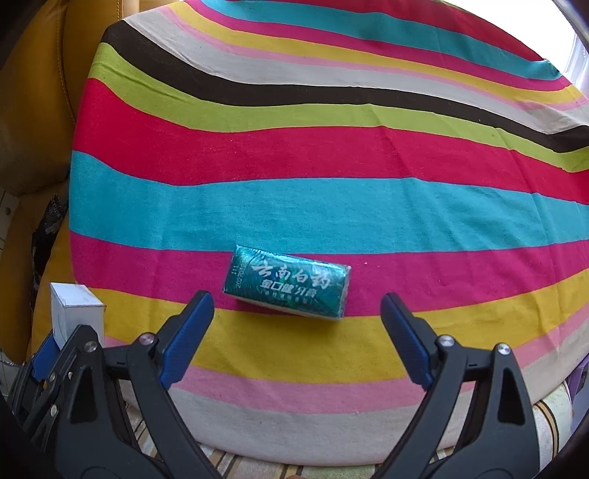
> If I drew a straight line from point (x=458, y=164) to point (x=250, y=213), how long would it be?
[1] 0.33 m
[2] 0.20 m
[3] 0.55 m
2
> Distance of point (x=320, y=356) from the lens?
[1] 0.12 m
[2] 0.06 m
[3] 0.59 m
[4] 0.27 m
1
> What distance is point (x=250, y=213) from the camera at?
[1] 0.44 m
[2] 0.17 m
[3] 0.11 m
[4] 0.27 m
2
> How far off is point (x=277, y=276) from whoever took this picture?
[1] 0.20 m
[2] 0.04 m
[3] 0.12 m
[4] 0.07 m
3
> For this image, is the camera closer to point (x=257, y=239) or not, when compared with point (x=358, y=80)?
[1] Yes
[2] No
1
> For this image, determine the depth of point (x=458, y=164).
[1] 0.36 m
[2] 0.74 m
[3] 1.51 m
[4] 0.17 m
4
> the depth at point (x=296, y=209)?
[1] 0.31 m
[2] 0.17 m
2
> need distance point (x=277, y=276) to point (x=358, y=80)
[1] 0.56 m
[2] 2.40 m
[3] 0.27 m
[4] 1.16 m
3
